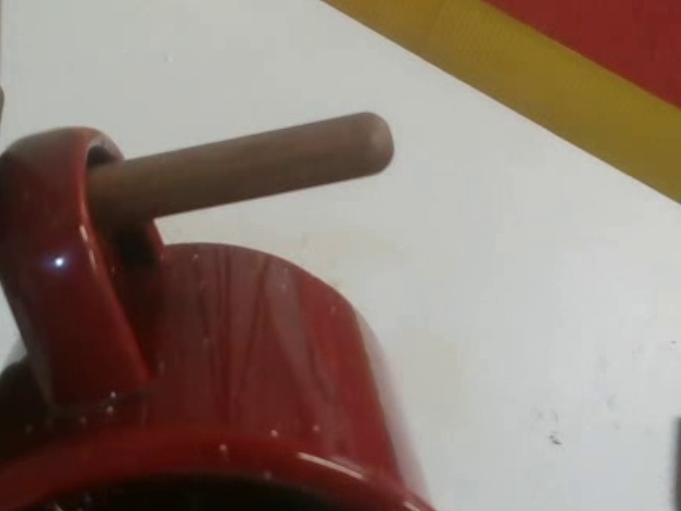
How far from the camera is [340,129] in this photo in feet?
0.439

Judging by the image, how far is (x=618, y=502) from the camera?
1.597ft

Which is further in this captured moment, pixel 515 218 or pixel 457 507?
pixel 515 218

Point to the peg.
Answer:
[250, 167]

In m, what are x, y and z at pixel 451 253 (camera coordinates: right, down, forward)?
(0.064, -0.001, 0.556)

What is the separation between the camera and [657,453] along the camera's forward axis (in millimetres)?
513

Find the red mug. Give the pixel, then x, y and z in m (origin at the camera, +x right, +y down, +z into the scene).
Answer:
(250,383), at (-0.013, 0.019, 0.138)

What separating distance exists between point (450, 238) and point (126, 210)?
17.07 inches

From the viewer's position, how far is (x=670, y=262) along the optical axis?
606 millimetres

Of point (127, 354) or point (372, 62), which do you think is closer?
point (127, 354)

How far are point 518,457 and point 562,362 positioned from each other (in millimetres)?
72

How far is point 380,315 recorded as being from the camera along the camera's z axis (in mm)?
513

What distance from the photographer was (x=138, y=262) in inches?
6.71

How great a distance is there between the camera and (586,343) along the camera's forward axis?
1.789 ft

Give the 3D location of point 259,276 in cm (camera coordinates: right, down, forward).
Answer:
(-1.5, 0.4, 17.5)

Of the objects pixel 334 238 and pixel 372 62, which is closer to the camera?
pixel 334 238

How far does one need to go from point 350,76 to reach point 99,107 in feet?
0.538

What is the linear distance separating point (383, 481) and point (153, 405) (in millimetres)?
33

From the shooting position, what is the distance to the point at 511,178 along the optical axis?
1.999 feet
